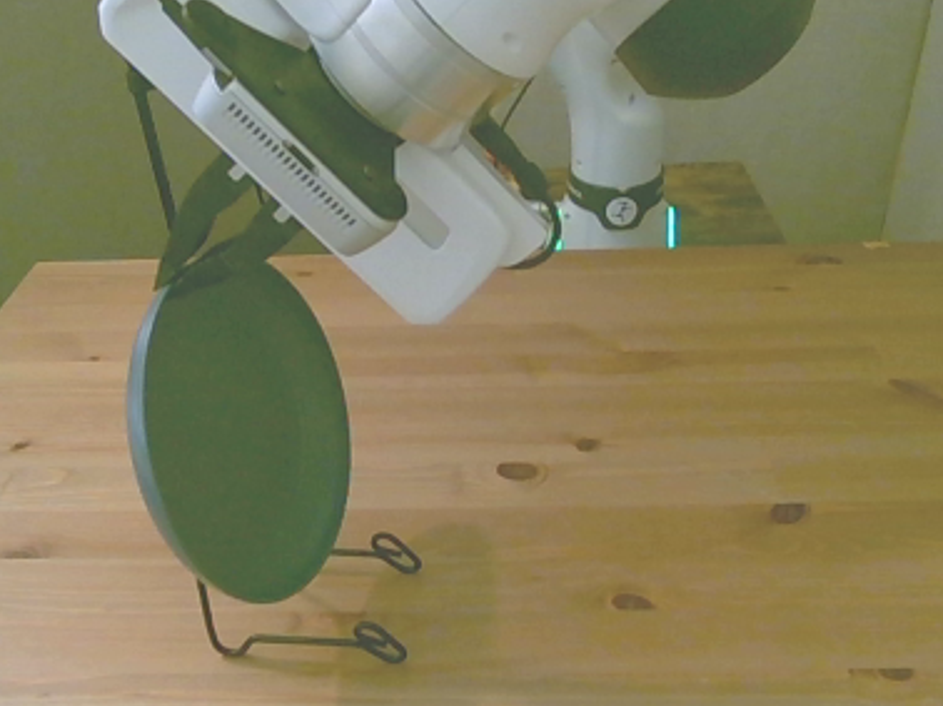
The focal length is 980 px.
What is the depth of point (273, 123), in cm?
41.9
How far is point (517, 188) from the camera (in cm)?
42.7
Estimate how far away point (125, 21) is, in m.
0.407
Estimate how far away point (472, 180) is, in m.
0.415
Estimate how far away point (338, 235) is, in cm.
44.3
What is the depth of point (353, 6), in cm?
36.0
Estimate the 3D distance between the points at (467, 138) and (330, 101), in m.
0.062
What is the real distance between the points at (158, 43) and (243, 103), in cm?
4.2
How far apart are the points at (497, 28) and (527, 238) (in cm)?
11.0
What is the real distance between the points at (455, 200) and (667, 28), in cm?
11.7
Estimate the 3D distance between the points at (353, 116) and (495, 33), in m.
0.072
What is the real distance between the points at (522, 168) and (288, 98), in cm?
10.4
